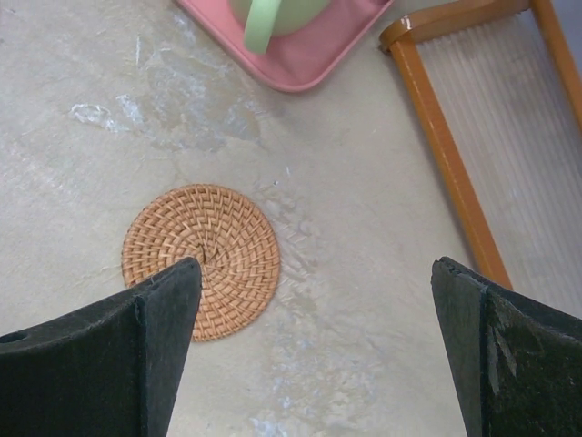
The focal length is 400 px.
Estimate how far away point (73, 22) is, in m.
0.241
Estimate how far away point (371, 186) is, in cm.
30.4
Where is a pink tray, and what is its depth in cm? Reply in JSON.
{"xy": [303, 55], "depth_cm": 28.8}
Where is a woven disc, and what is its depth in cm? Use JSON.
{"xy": [201, 222], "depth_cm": 25.4}
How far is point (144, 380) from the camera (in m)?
0.101
